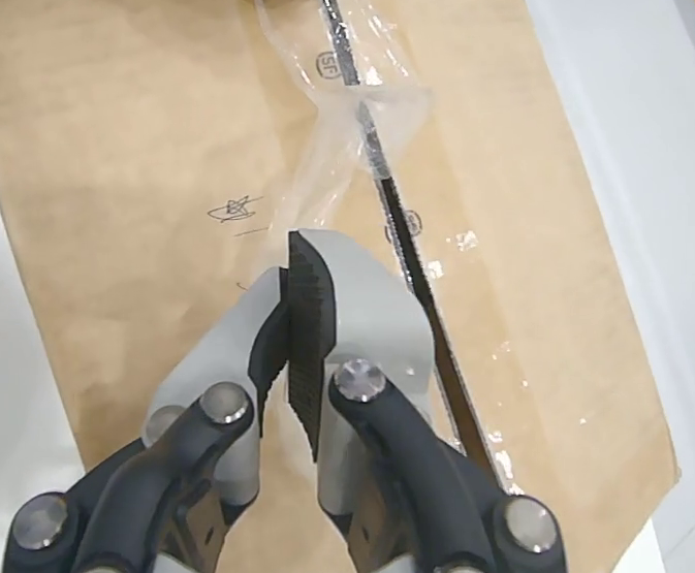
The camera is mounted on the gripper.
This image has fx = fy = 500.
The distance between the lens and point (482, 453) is 0.18 meters.
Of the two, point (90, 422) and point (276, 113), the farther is point (276, 113).
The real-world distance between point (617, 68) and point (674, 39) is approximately 0.35 meters.
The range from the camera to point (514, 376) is 0.19 meters.
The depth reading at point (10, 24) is 0.14 meters.
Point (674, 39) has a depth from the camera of 1.58 meters.
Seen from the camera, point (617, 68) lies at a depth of 1.44 meters.
